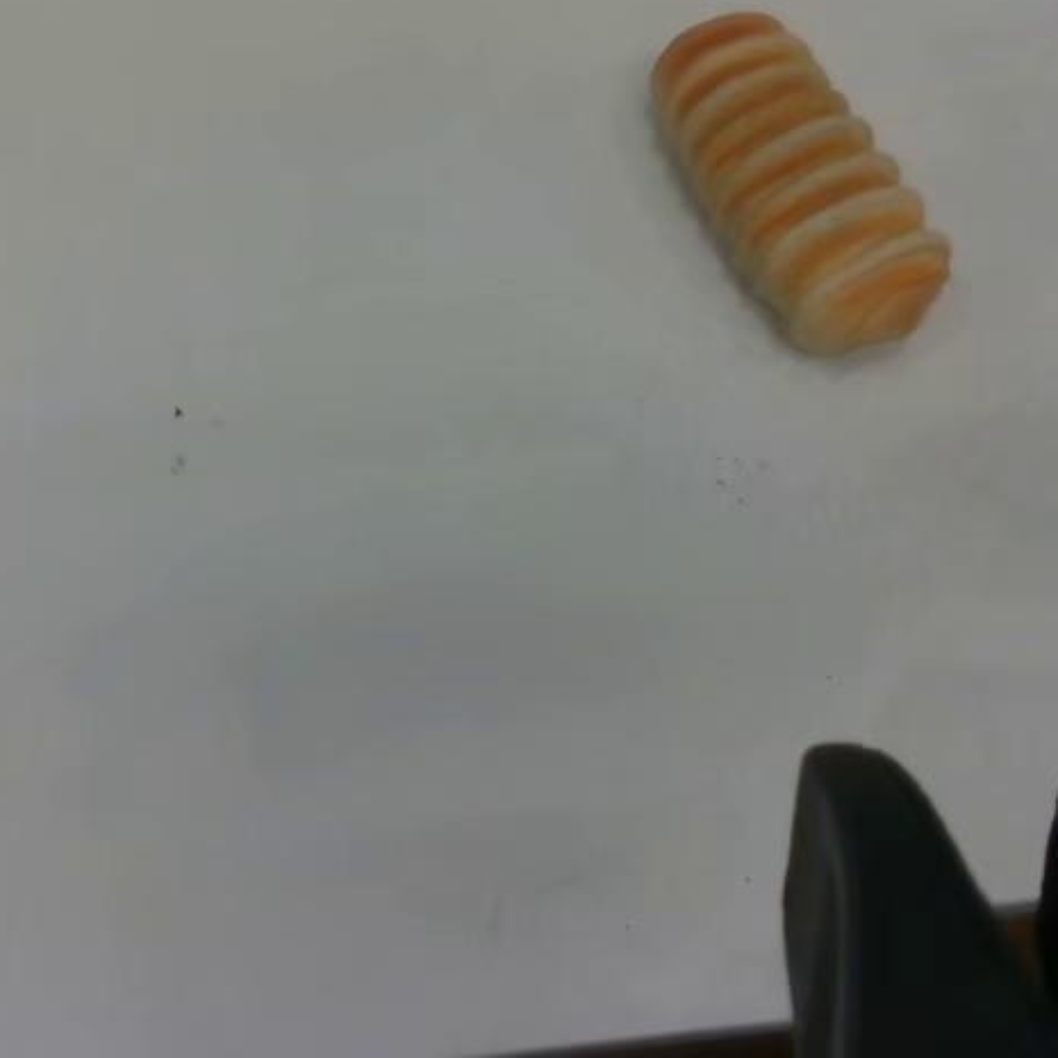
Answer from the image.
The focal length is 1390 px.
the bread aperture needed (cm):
6.2
